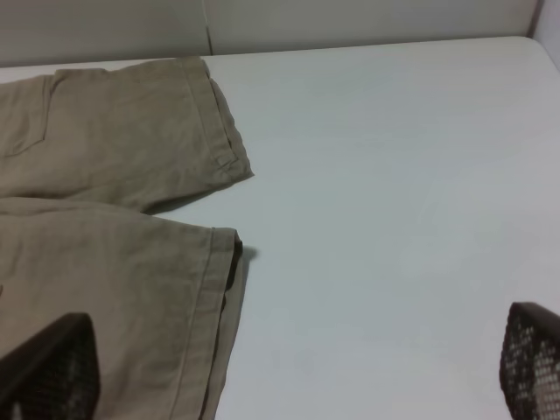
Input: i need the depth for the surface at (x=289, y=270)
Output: 40.4 centimeters
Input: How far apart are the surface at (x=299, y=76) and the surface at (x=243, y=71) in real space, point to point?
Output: 6.7 centimeters
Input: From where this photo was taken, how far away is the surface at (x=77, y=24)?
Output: 64.8 centimeters
